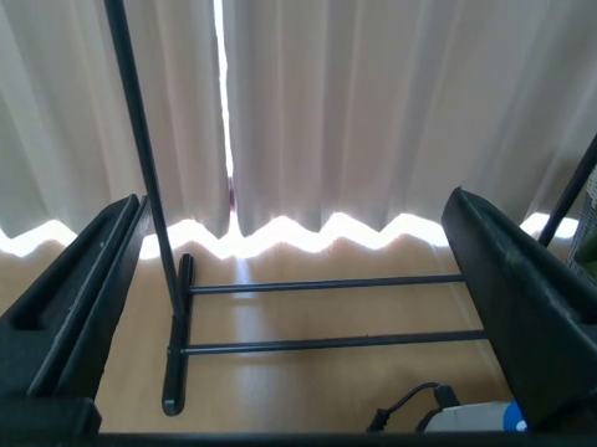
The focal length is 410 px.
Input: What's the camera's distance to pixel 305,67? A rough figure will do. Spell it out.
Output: Eighty-two centimetres
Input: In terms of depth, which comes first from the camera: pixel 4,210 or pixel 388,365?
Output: Pixel 388,365
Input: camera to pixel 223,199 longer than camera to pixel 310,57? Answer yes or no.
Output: Yes
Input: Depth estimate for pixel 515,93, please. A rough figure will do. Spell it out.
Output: Ninety centimetres
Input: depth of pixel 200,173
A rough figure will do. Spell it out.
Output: Ninety-eight centimetres
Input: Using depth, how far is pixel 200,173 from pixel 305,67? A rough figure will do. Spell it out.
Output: Thirty-five centimetres
